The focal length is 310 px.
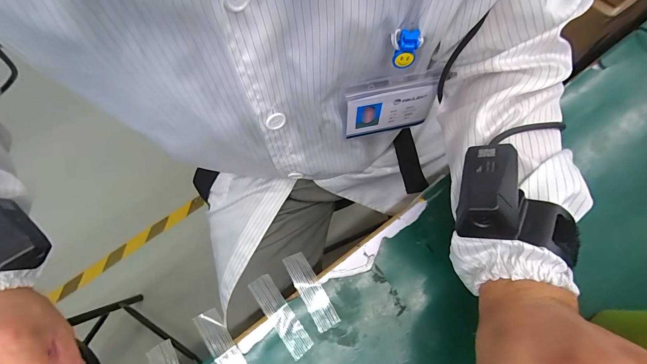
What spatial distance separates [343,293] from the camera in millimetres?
276

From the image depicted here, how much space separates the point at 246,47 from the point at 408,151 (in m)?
0.30

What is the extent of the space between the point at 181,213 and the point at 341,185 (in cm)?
84.4

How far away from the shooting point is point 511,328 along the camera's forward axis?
0.524 feet

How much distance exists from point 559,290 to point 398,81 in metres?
0.20

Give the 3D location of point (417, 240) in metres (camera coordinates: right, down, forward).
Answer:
(0.087, 0.054, 0.289)

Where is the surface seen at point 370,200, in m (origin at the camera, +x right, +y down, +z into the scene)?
(0.078, 0.031, 0.518)

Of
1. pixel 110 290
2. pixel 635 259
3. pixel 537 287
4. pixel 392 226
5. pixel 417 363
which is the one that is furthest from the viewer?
pixel 110 290

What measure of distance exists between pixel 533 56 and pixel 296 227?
1.203 ft

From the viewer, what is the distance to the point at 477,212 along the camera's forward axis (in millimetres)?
177

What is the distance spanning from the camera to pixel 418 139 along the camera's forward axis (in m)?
0.51

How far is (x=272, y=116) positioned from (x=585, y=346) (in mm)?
269

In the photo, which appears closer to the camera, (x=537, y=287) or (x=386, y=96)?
(x=537, y=287)

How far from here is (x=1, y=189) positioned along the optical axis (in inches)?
11.91

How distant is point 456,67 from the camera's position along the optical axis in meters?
0.28

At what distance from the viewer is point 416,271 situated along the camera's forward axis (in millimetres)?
282

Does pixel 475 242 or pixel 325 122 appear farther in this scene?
pixel 325 122

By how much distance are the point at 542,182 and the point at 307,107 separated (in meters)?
0.20

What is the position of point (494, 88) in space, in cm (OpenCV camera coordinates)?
(13.8, -7.6, 25.3)

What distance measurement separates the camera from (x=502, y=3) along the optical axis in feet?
0.73

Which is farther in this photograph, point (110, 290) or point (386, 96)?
point (110, 290)

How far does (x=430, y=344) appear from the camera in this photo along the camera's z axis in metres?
0.26

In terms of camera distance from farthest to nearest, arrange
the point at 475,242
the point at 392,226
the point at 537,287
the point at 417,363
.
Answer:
the point at 392,226 > the point at 417,363 > the point at 475,242 > the point at 537,287
